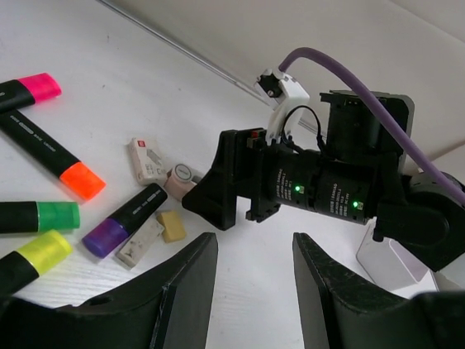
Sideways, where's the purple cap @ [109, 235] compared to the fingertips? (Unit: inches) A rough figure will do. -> Left by 5 inches.
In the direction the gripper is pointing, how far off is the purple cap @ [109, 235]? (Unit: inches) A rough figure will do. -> 3 inches.
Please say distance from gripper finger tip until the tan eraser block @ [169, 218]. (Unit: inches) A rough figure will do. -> 9 inches.
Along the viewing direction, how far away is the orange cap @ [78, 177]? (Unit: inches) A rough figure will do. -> 12 inches.
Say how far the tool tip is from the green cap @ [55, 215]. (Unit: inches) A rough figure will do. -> 8 inches.
